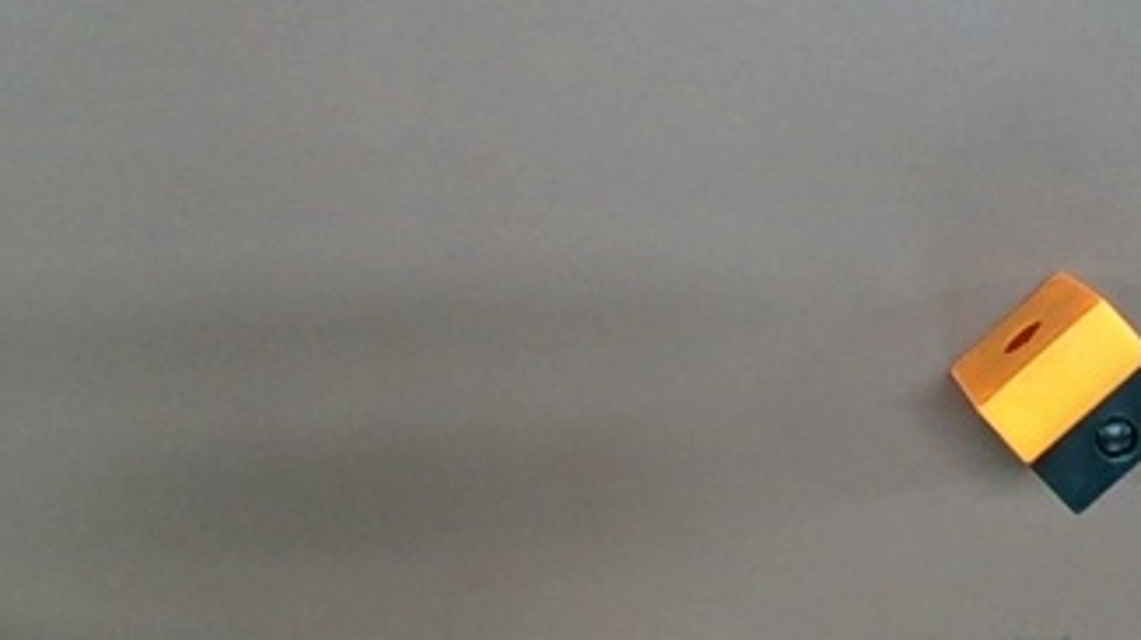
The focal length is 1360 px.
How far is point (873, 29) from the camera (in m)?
0.64
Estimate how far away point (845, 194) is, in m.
0.64
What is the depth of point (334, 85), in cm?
64.0
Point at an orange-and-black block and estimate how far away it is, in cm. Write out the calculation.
Pixel: (1065, 379)
Edge pixels: (1007, 315), (1138, 461)
Size in pixels = √((1138 − 1007)² + (461 − 315)²) = 196 px
Real size ≈ 8.9 cm
Depth = focal length × real size ÷ size in pixels = 1360 × 8.9 ÷ 196 = 61.8 cm
